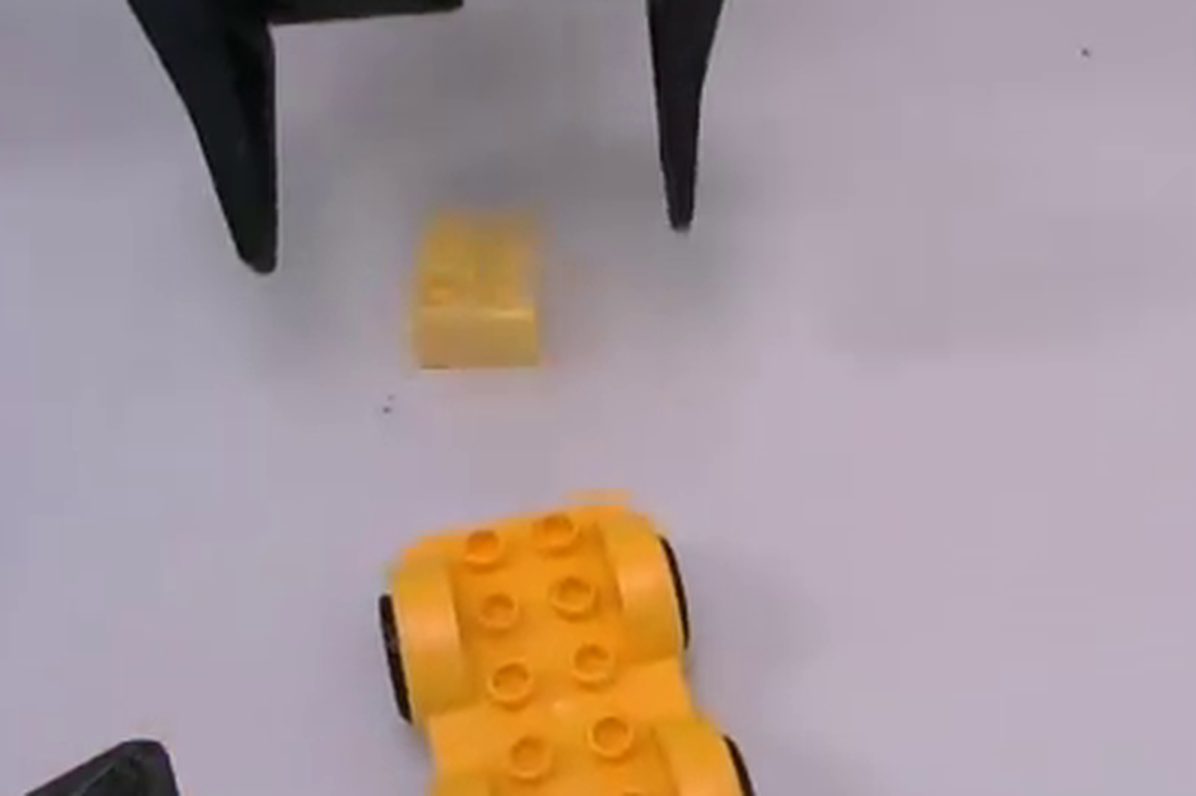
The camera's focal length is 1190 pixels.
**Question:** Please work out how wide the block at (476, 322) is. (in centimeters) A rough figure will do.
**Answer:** Approx. 3cm

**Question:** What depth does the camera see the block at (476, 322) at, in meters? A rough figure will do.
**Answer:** Approx. 0.31m

